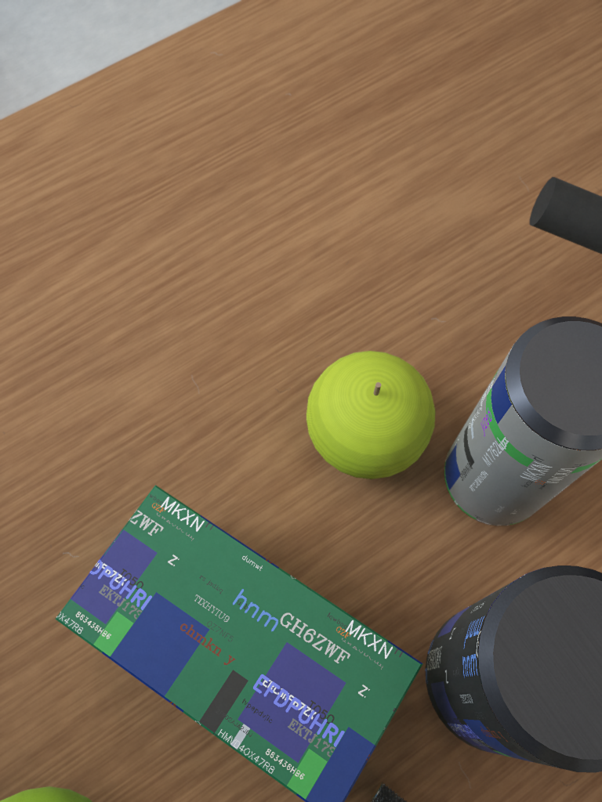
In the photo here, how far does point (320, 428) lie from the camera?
0.373 m

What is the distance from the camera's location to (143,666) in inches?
12.11

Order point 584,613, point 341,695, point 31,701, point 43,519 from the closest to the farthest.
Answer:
point 584,613
point 341,695
point 31,701
point 43,519

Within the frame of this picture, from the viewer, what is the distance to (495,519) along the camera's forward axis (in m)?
0.386

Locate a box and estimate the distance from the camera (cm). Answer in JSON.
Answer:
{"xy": [242, 648], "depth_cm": 31.0}

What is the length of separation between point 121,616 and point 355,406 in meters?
0.137

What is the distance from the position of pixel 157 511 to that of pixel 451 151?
29.5 centimetres

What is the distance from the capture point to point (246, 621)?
0.314m

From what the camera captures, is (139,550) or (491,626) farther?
(139,550)

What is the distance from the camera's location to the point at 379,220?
0.467 m

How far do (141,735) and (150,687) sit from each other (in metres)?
0.075

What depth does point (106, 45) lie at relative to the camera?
146.8 centimetres

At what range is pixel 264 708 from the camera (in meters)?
0.302

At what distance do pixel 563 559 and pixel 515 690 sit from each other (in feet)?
0.497

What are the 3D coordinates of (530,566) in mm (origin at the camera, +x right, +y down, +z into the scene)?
(114, 83, 394)

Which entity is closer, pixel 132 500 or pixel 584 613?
pixel 584 613

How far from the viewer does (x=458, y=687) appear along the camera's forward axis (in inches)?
11.82

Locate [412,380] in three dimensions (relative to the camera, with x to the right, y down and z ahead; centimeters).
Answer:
(5.3, -1.0, 37.3)
